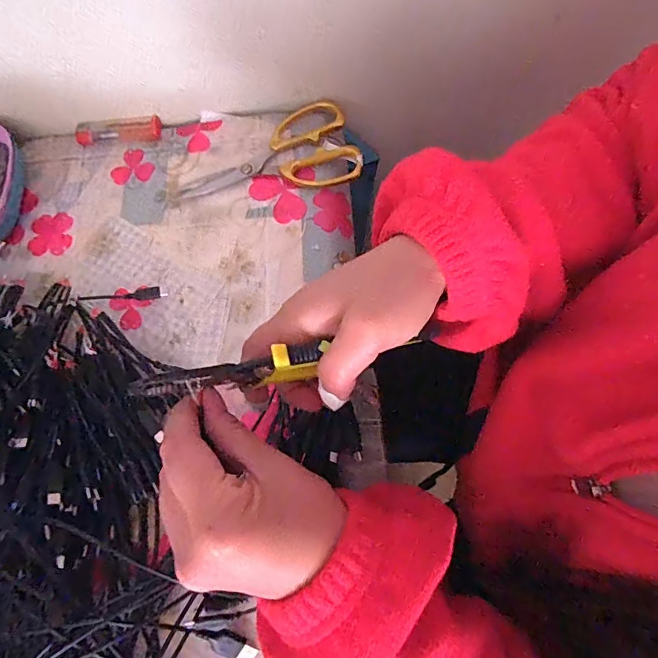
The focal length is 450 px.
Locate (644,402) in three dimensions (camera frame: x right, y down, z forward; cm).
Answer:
(14.5, 3.4, 20.5)

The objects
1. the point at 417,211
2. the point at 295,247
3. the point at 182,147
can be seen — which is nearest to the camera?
the point at 417,211

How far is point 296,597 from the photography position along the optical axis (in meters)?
0.203

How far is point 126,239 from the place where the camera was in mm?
435

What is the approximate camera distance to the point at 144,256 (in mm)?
427

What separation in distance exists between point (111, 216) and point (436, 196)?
13.44 inches

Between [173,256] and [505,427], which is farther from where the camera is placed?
[173,256]

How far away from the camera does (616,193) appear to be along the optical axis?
271 mm

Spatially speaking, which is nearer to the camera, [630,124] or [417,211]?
[417,211]

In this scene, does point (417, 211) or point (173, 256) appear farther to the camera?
point (173, 256)

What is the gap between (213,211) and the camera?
1.422 feet

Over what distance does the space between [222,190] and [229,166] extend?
0.085ft

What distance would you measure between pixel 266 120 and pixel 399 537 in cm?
40.4

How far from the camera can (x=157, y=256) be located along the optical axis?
0.426 metres

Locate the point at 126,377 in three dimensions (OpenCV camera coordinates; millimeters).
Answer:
(-162, 39, 364)

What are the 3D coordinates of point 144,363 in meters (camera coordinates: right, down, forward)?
(-0.151, 0.029, 0.374)

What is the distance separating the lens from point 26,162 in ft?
1.508

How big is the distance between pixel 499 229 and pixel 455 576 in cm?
21.5

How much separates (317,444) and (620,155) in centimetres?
27.3

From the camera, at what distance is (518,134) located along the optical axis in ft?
1.825

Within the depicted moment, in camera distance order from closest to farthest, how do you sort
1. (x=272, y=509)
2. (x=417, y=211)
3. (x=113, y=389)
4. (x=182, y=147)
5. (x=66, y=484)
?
(x=272, y=509), (x=417, y=211), (x=66, y=484), (x=113, y=389), (x=182, y=147)

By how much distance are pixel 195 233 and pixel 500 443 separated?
1.053 ft

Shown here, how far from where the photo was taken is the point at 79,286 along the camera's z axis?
0.417 m
